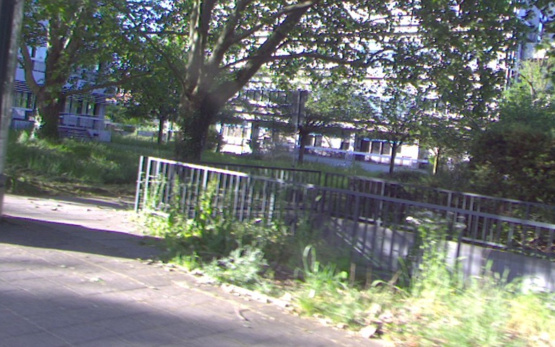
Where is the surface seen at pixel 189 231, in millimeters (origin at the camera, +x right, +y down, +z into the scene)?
(-1169, 770, 8617)

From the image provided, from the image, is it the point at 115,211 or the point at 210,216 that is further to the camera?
the point at 115,211

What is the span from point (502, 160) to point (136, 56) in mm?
17435

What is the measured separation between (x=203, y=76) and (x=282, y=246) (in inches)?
507

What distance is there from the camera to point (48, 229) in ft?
25.6

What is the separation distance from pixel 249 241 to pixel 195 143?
12.8 metres

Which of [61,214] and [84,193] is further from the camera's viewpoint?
[84,193]

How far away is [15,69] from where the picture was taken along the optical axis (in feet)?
24.8

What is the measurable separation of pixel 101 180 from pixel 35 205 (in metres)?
4.89

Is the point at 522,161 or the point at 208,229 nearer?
the point at 208,229

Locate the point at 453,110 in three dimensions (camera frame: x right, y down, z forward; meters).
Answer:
(7.46, -2.54, 25.09)

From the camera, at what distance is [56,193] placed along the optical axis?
11588 mm

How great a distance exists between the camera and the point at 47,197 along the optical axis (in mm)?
11287

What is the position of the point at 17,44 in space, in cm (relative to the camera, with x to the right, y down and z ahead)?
(-295, -143, 743)

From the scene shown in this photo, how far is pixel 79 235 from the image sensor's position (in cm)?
758

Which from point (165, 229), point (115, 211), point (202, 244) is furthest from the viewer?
point (115, 211)

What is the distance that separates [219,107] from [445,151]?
20.4m

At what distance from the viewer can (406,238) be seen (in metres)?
11.5

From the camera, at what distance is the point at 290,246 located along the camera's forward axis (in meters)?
7.36

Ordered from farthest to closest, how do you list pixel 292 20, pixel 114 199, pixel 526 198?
pixel 292 20
pixel 114 199
pixel 526 198

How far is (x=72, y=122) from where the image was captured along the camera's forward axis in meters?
51.4

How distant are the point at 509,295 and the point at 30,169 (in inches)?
457

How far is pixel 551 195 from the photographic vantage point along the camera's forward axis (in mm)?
11152
